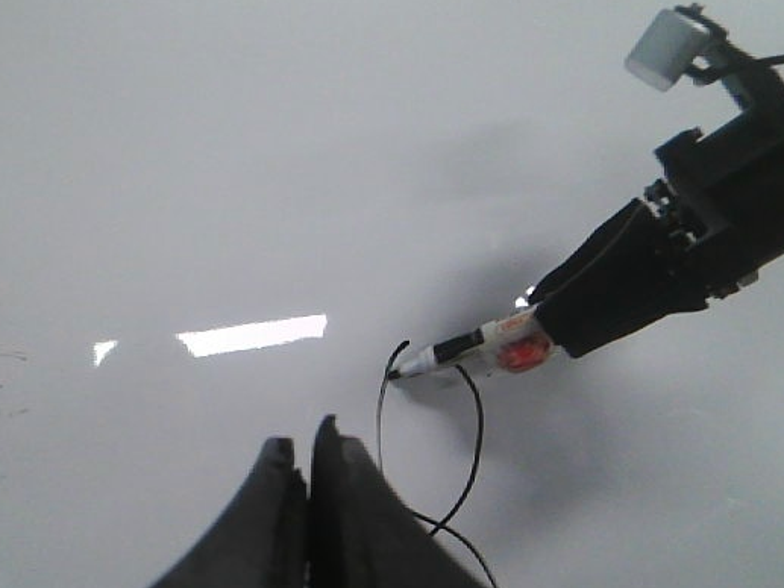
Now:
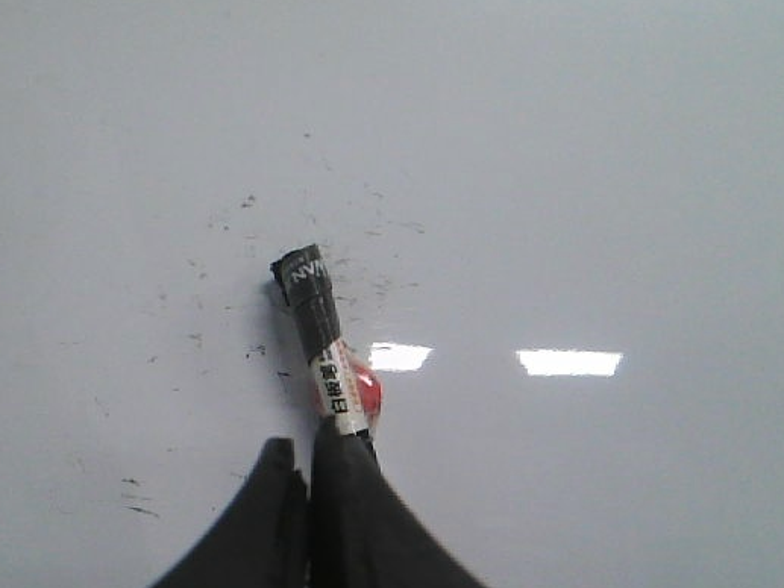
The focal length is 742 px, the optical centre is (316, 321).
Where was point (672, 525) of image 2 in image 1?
hidden
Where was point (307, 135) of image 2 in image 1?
out of view
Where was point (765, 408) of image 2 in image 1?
hidden
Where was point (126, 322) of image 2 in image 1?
out of view
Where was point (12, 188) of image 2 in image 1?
out of view
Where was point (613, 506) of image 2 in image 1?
hidden
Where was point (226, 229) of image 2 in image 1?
out of view
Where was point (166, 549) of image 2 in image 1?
out of view
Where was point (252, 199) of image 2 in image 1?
out of view
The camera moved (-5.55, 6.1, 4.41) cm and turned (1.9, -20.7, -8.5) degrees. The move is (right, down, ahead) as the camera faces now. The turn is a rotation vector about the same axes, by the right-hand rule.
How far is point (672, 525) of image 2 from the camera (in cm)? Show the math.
Same point in image 1: hidden, so can't triangulate
Depth ≈ 32.8 cm
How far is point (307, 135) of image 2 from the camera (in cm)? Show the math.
Same point in image 1: out of view, so can't triangulate
Depth ≈ 34.7 cm
